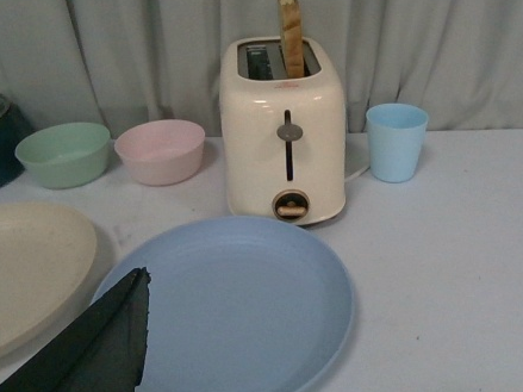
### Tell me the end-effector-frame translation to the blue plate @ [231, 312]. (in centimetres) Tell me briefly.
5.7 centimeters to the left, 25.8 centimeters down and 22.5 centimeters forward.

